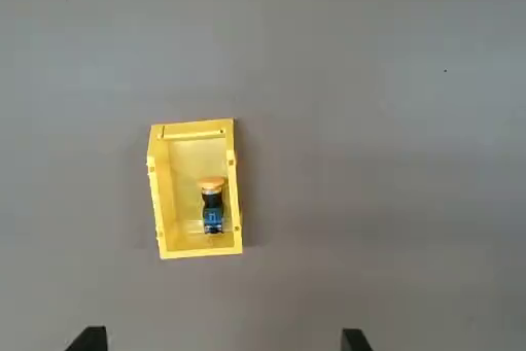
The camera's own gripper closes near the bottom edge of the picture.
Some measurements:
> How far are the tips of the gripper jaws from the yellow box at (x=164, y=201)?
418 mm.
